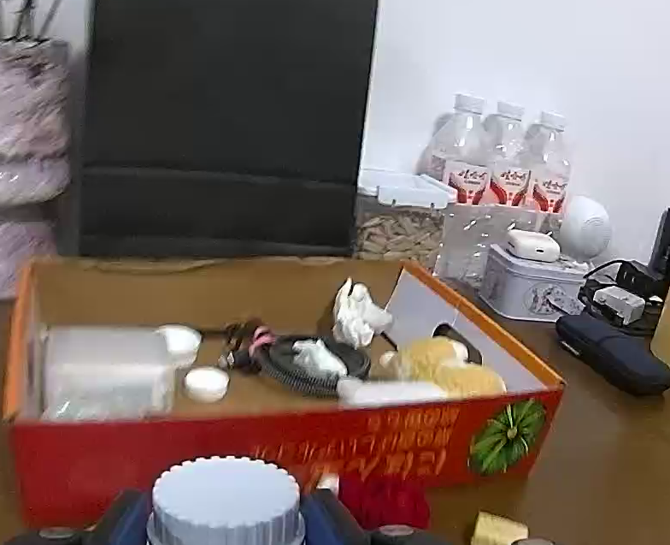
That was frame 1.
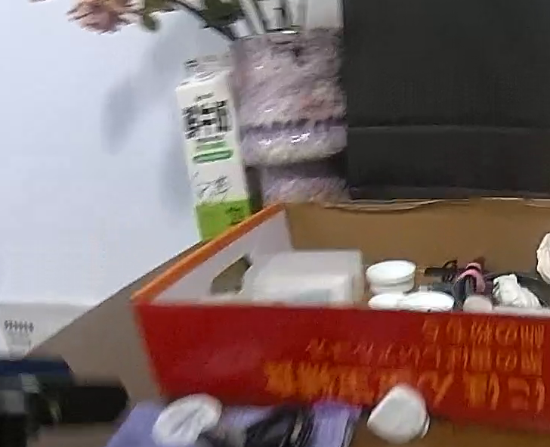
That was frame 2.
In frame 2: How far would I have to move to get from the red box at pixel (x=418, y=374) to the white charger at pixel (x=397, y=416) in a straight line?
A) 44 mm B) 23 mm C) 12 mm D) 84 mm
B
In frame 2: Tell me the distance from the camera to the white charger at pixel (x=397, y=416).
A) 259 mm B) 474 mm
A
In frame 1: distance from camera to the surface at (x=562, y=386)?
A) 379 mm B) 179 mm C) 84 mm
A
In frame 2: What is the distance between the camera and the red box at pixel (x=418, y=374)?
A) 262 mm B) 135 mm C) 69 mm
A
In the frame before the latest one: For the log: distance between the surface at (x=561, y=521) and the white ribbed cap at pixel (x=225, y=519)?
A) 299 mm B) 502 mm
A
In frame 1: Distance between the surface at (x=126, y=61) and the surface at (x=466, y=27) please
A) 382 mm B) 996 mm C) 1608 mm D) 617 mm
A
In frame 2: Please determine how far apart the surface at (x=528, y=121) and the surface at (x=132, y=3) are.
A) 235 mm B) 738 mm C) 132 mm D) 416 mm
D
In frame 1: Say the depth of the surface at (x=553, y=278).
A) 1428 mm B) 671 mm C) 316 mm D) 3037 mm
B
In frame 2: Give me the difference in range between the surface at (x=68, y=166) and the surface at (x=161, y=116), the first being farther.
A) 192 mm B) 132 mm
B
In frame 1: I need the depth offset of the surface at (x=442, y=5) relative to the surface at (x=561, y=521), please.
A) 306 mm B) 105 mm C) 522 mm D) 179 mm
A
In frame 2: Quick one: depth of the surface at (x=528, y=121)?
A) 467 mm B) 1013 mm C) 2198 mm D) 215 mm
A
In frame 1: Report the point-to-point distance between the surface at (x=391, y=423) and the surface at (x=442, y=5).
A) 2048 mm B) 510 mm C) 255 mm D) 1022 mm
B
